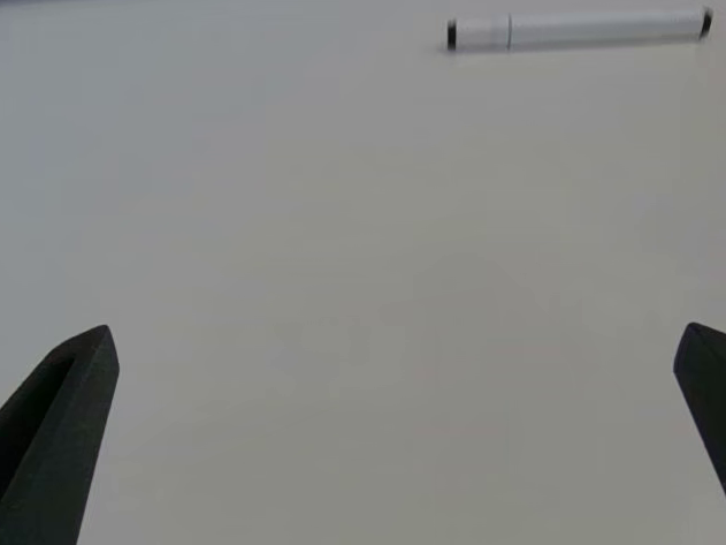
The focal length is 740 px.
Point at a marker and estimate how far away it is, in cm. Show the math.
Position in the image: (579, 31)
Edge pixels: (445, 36), (709, 26)
Size in pixels = sqrt((709 - 445)^2 + (36 - 26)^2) = 264 px
Actual size ≈ 15.4 cm
Depth = focal length * actual size / size in pixels = 740 * 15.4 / 264 = 43.2 cm
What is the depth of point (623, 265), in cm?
28.3
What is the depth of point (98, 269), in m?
0.307
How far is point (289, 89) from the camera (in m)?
0.427
